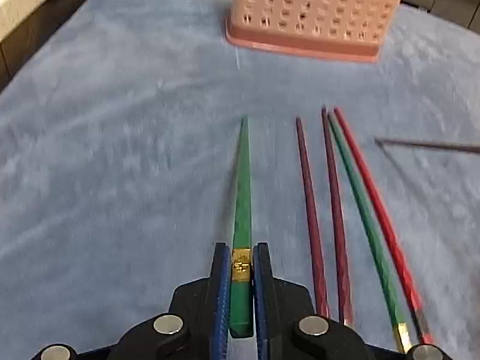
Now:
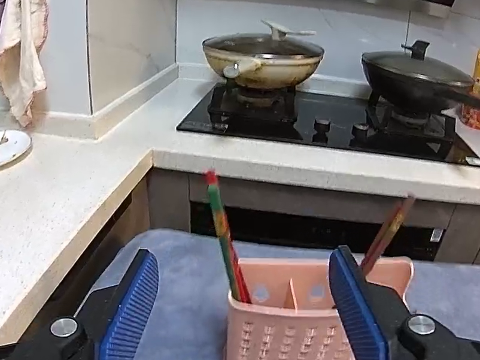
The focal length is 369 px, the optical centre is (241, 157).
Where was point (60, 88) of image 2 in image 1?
out of view
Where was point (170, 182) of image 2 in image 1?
out of view
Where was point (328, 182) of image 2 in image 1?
out of view
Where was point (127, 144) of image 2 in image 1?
out of view
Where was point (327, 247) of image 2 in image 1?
hidden
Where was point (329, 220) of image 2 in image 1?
out of view
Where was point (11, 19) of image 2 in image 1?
out of view
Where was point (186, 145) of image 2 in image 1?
out of view
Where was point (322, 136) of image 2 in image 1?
out of view
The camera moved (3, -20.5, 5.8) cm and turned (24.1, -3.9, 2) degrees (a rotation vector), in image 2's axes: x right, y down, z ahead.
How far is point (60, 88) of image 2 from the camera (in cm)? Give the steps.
Same point in image 1: out of view, so can't triangulate
Depth by eye ≈ 73.4 cm
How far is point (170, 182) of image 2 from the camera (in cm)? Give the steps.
Same point in image 1: out of view, so can't triangulate
Depth by eye ≈ 78.8 cm
